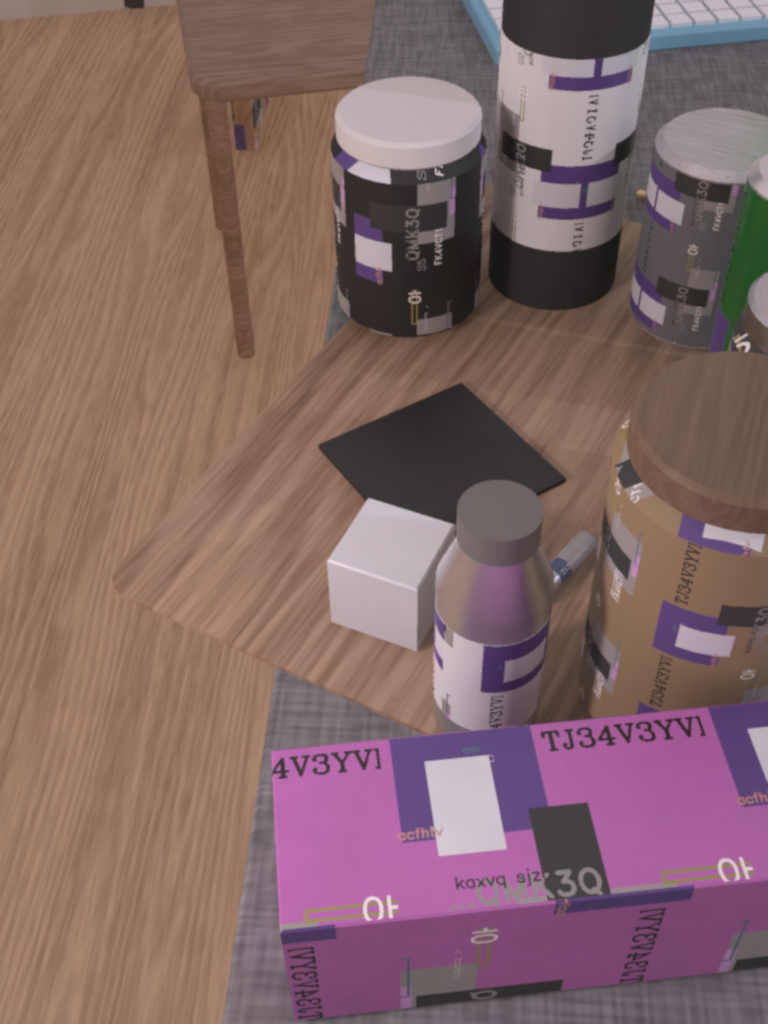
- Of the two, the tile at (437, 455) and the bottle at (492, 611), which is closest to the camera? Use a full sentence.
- Between the bottle at (492, 611) and the tile at (437, 455), the nearer to the camera turns out to be the bottle.
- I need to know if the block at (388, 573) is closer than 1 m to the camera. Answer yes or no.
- yes
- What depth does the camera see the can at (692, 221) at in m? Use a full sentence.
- The photo places the can at (692, 221) at a depth of 0.611 m.
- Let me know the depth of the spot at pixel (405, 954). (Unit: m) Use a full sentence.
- Looking through the camera, the spot at pixel (405, 954) is about 0.383 m away.
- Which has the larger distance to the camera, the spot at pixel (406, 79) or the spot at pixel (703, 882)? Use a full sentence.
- Between the spot at pixel (703, 882) and the spot at pixel (406, 79), the one that lies farther from the camera is the spot at pixel (406, 79).
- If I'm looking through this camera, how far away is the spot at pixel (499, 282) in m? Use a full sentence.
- The z-distance from the camera to the spot at pixel (499, 282) is 0.705 m.
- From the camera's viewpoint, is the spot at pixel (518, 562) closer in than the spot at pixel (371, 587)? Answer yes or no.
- yes
